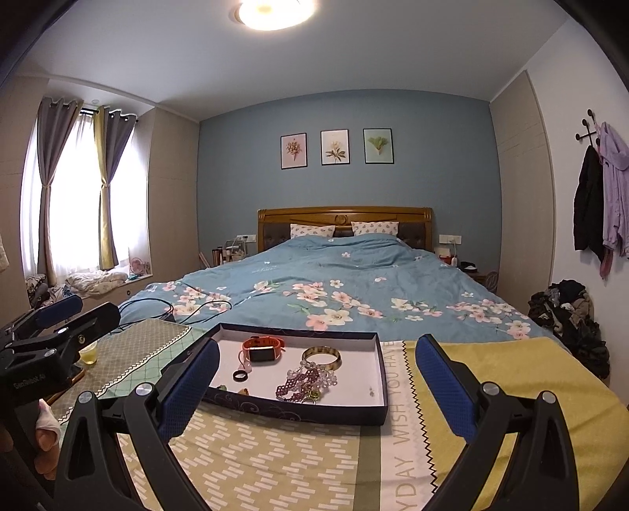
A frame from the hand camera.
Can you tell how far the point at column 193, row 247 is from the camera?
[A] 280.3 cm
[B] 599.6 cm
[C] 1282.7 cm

[A] 280.3 cm

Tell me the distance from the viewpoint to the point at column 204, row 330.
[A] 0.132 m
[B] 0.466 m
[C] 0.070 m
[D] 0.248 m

[B] 0.466 m

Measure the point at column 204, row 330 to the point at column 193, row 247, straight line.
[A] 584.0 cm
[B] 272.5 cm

[B] 272.5 cm

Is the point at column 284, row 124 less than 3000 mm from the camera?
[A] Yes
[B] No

[A] Yes

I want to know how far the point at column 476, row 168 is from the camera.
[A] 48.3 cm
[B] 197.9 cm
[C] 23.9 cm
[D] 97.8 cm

[B] 197.9 cm

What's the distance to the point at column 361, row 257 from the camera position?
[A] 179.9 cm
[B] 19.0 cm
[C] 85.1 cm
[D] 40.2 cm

[A] 179.9 cm

